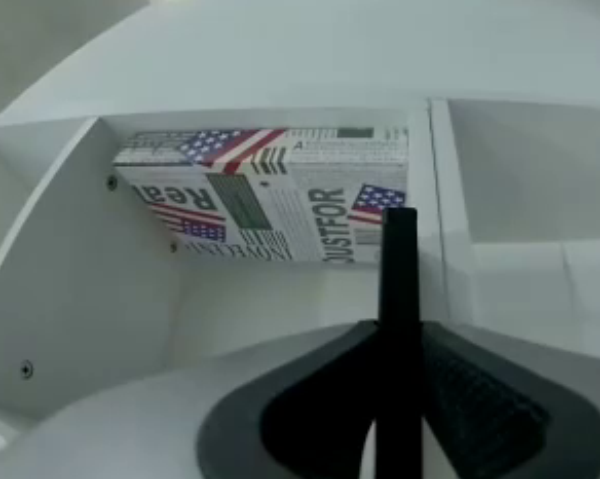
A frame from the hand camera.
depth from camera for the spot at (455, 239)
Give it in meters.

0.148 meters

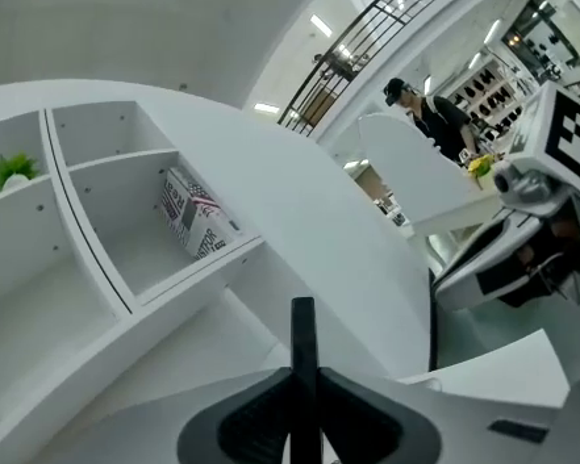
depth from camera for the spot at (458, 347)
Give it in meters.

0.937 meters

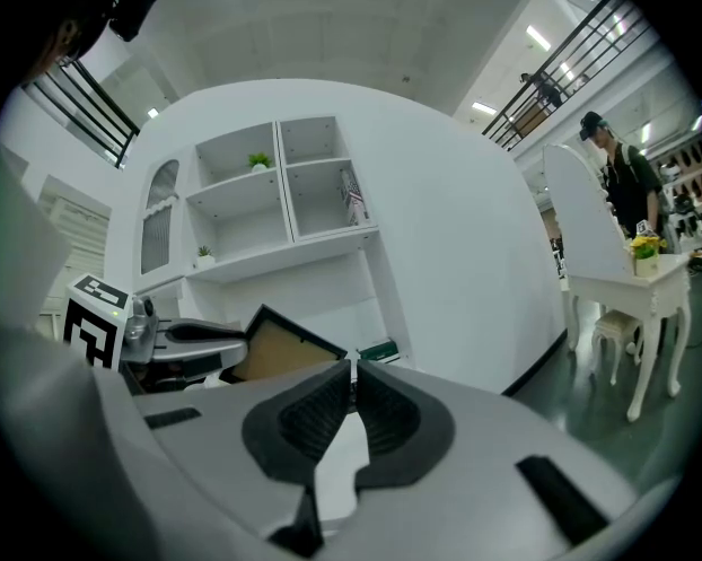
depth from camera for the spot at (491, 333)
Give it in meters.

0.834 meters

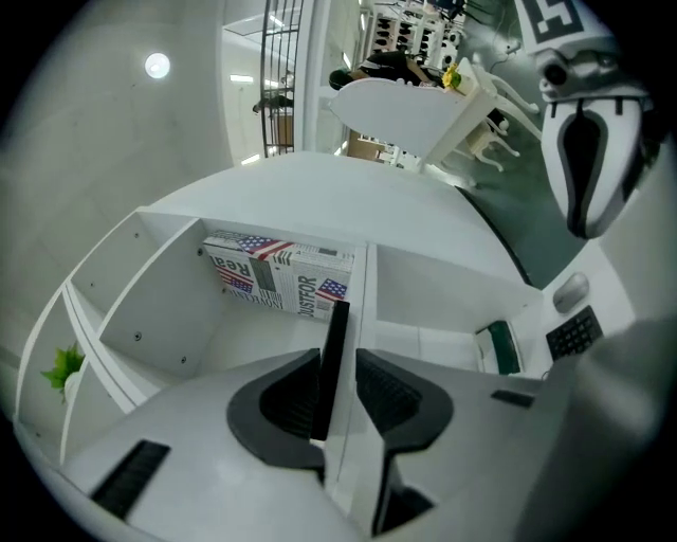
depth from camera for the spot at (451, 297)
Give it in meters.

0.310 meters

